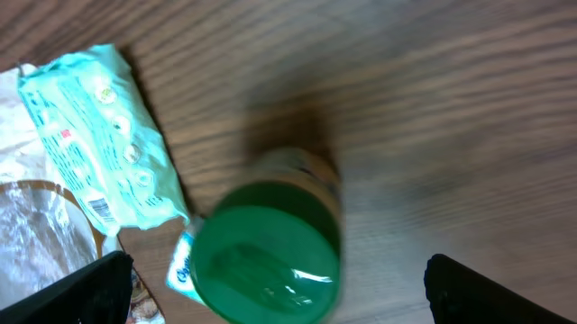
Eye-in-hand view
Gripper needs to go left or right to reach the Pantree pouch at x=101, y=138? Left
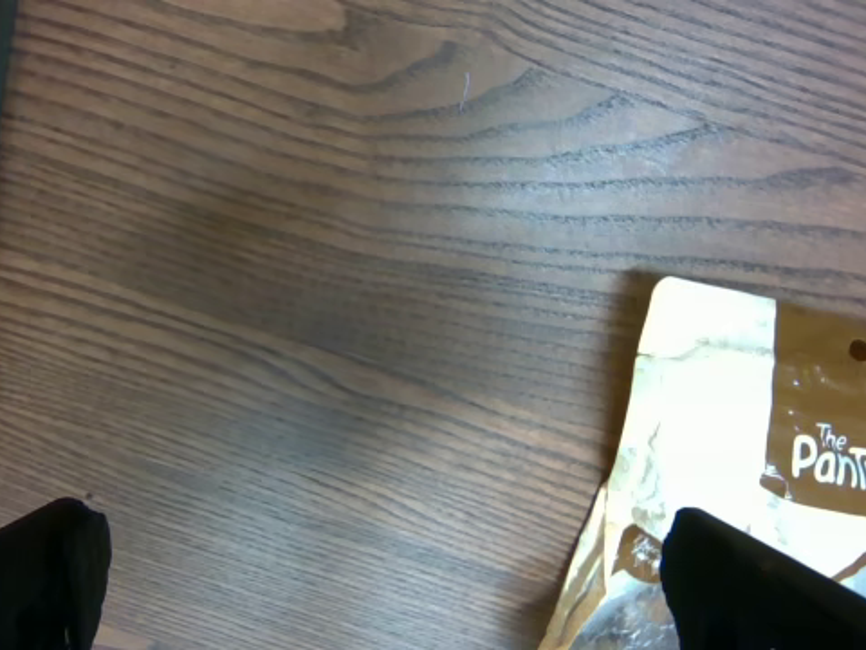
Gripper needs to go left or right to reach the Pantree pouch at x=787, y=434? Right
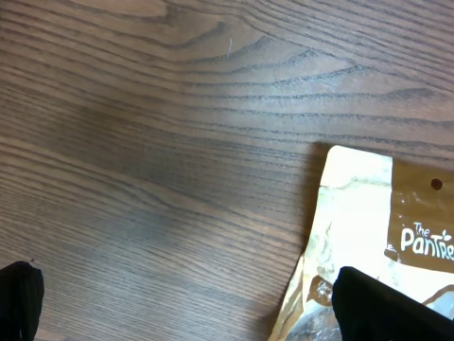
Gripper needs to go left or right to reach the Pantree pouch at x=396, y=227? Right
